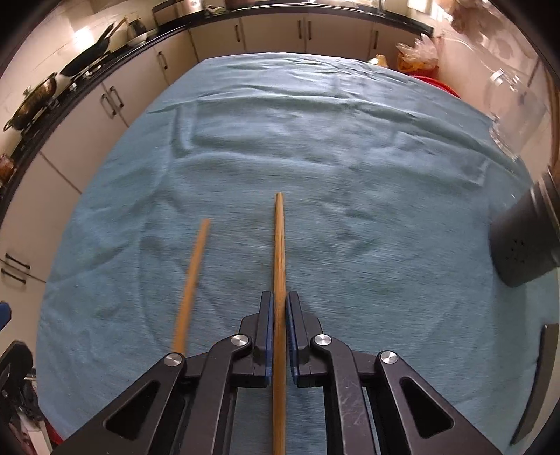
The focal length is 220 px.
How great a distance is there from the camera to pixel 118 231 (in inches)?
6.20

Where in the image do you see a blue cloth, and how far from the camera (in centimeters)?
[315, 168], 16.7 centimeters

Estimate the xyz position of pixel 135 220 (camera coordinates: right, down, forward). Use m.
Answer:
(-0.124, -0.019, 0.160)

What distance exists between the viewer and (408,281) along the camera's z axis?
4.95 inches

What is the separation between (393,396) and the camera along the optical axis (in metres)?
0.05

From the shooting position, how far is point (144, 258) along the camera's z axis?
0.478 ft

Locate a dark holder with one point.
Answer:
[525,241]

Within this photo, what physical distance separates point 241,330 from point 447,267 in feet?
0.50

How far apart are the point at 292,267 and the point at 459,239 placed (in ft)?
0.48

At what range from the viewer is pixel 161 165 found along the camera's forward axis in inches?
7.26

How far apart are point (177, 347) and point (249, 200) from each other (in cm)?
11.7

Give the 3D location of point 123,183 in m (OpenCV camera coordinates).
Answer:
(-0.162, -0.062, 0.181)

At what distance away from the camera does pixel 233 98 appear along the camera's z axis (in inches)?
8.79

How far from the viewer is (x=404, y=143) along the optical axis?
0.18 m

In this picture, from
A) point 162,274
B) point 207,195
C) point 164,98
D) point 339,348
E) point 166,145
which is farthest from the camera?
point 164,98

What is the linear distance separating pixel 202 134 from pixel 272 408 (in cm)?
24.6

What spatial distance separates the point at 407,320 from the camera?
11.5 cm

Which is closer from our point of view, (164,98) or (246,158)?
(246,158)

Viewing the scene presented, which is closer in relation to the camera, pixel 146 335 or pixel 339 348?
pixel 339 348
